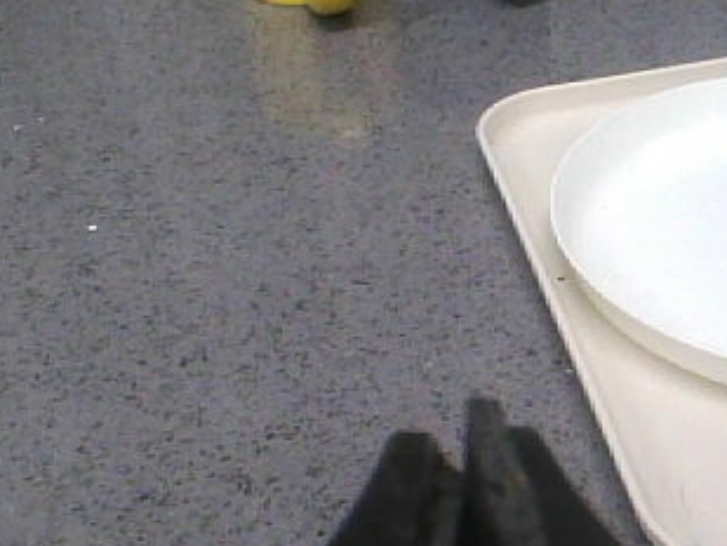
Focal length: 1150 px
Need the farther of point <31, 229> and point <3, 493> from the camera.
point <31, 229>
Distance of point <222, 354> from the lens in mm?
roughly 391 mm
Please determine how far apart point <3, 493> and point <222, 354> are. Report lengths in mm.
roughly 79 mm
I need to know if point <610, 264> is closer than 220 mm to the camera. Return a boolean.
false
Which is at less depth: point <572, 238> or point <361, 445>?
point <361, 445>
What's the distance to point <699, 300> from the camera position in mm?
roughly 381 mm
